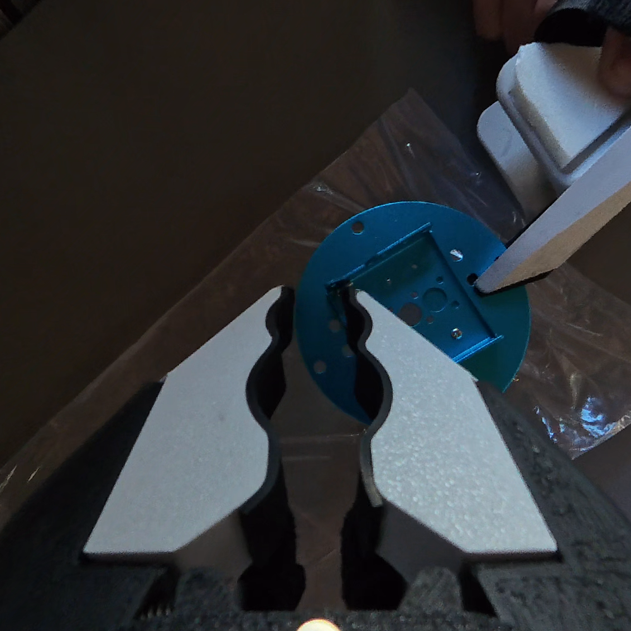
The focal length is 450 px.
The depth of point column 483, row 97 is 0.21 m.
From where the picture was taken, point column 400, row 181 is about 0.21 m away.
Comparing point column 271, row 164 with point column 478, row 581, the object at greater depth is point column 271, row 164.
Point column 478, row 581 and point column 271, row 164 sit about 0.20 m from each other.
The distance from the camera to point column 564, row 398 is 0.20 m.
The depth at point column 102, row 314 is 0.22 m.
Point column 483, row 97 and point column 306, row 584 sit about 0.24 m from each other.
